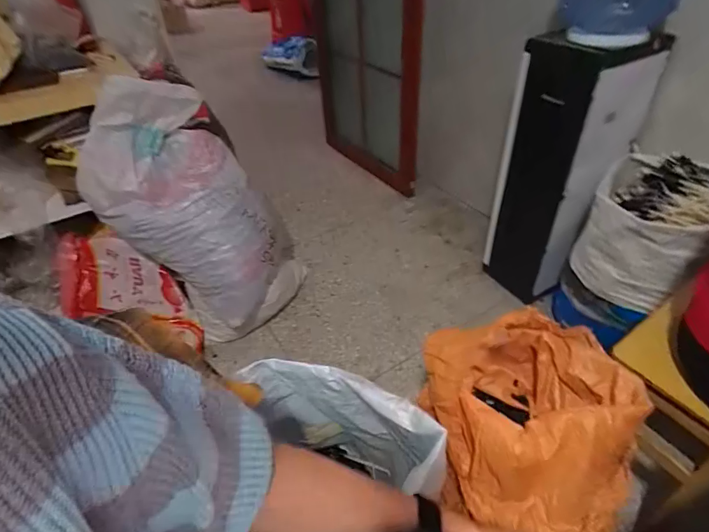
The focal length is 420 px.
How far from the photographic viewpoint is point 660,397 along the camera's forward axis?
0.696m

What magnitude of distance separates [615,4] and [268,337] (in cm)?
130.3

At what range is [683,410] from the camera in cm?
66.7

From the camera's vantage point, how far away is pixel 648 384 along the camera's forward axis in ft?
2.298

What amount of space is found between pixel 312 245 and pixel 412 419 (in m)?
1.221

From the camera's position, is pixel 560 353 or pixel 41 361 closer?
pixel 41 361

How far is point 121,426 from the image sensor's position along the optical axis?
211 mm

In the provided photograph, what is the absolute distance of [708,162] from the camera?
1.065 metres

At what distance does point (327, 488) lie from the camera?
13.63 inches

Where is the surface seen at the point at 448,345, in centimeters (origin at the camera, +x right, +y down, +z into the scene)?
(16.3, 13.9, 72.4)

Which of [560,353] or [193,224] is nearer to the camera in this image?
[560,353]

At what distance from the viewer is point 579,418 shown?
61.1 cm

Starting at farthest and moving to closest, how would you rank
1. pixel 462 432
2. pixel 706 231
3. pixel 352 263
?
pixel 352 263, pixel 706 231, pixel 462 432

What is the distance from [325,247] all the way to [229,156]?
66.5 cm

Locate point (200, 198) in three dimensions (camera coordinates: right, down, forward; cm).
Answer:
(-41.9, -18.5, 113.6)

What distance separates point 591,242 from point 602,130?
28.8 centimetres

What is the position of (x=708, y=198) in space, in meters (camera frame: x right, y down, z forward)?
(0.841, -0.161, 0.991)

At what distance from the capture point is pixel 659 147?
112.8 centimetres

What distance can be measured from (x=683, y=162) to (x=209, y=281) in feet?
4.285

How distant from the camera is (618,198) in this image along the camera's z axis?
3.562 ft

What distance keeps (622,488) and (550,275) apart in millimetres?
779

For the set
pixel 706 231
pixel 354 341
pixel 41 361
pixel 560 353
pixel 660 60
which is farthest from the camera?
pixel 354 341

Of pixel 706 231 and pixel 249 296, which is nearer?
pixel 706 231
